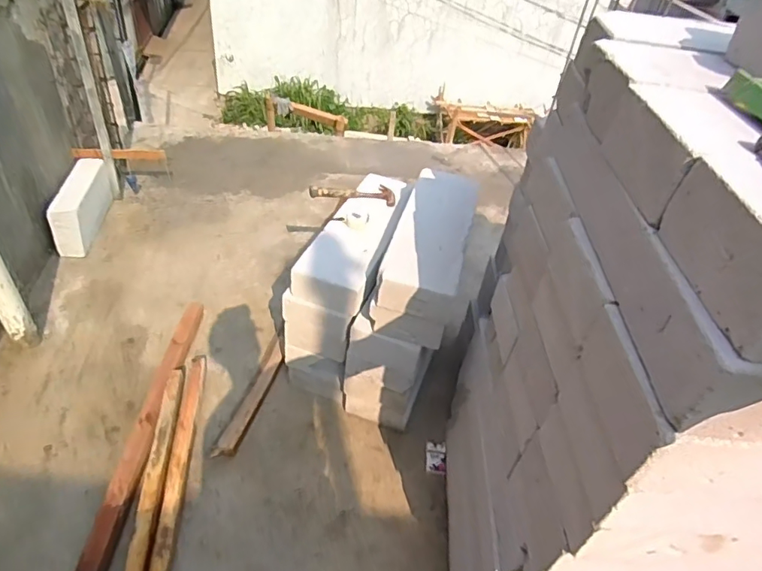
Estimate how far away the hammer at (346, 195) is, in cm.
170.3
